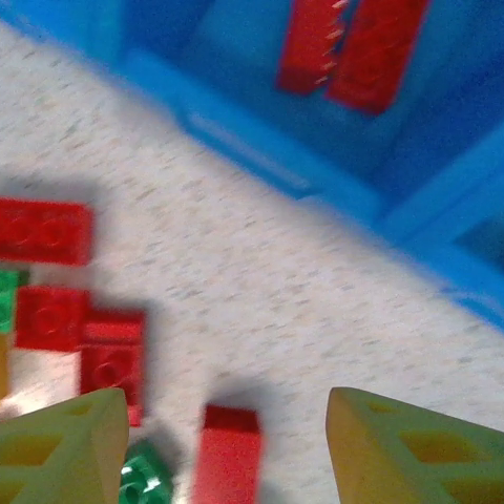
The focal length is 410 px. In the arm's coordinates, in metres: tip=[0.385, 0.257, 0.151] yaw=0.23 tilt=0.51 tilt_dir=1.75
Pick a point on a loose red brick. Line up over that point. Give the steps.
Loose red brick: at (228, 457)
Going straight down, the gripper lands at: (219, 331)
Gap right in the image ≈ 0.003 m
Gap up in the image ≈ -0.056 m
Image right, in the arm's axes = (cos(yaw), sin(yaw)) = (cos(0.23), sin(0.23)) = (0.974, 0.228)
Image up, in the arm's axes = (-sin(yaw), cos(yaw)) = (-0.228, 0.974)
Move = gap right · image right + gap up · image up = 0.003 · (0.974, 0.228) + (-0.056) · (-0.228, 0.974) = (0.016, -0.054) m
New position = tip + move = (0.385, 0.257) + (0.016, -0.054) = (0.401, 0.203) m
Distance to move = √(0.016² + (-0.054)²) = 0.056 m
Lined up already (within 0.02 m)? 0.056 ≥ 0.02, so no
